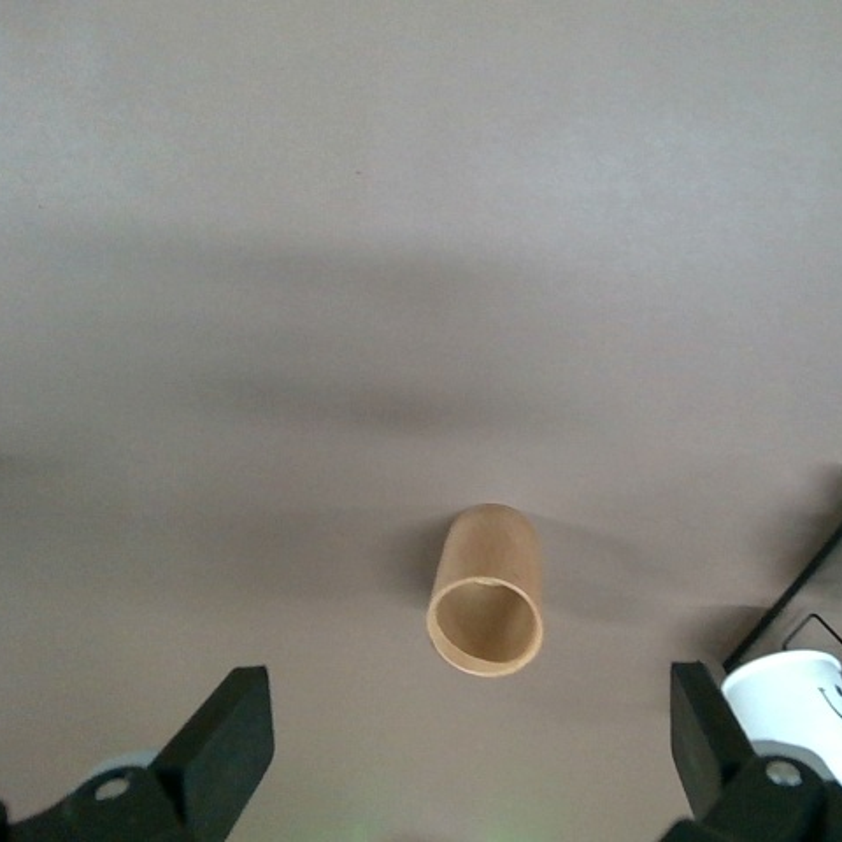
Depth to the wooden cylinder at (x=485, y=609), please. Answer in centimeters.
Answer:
55.0 cm
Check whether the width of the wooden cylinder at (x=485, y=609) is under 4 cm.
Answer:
No
